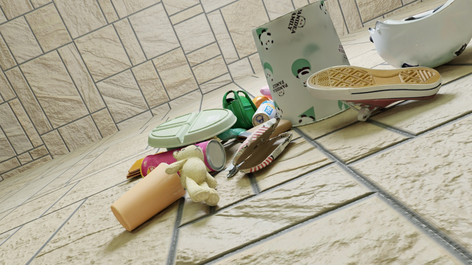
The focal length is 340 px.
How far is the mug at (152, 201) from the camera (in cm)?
63.1
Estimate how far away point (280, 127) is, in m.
0.803
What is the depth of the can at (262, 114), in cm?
94.4
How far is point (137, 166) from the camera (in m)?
0.995
